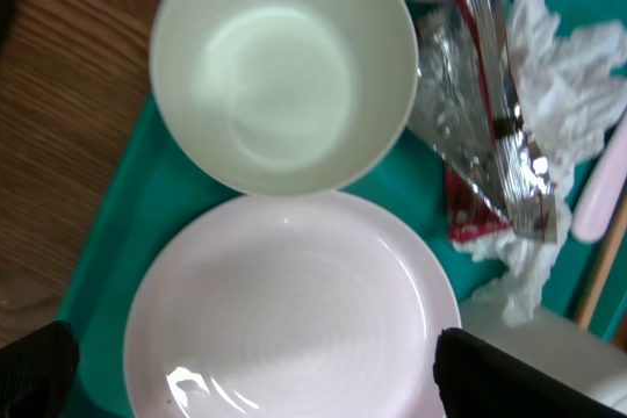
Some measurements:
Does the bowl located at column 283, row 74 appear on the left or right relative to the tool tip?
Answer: Right, as far as I can tell.
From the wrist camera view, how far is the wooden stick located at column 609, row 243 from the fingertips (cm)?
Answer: 25.4 cm from the fingertips.
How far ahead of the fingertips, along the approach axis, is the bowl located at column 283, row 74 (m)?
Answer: That'd be 0.145 m.
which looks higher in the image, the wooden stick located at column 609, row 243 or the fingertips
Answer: The wooden stick located at column 609, row 243 is higher in the image.
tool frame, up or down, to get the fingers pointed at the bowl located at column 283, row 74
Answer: Shift up.
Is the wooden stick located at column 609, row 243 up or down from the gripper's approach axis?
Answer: It's down in the gripper's frame.
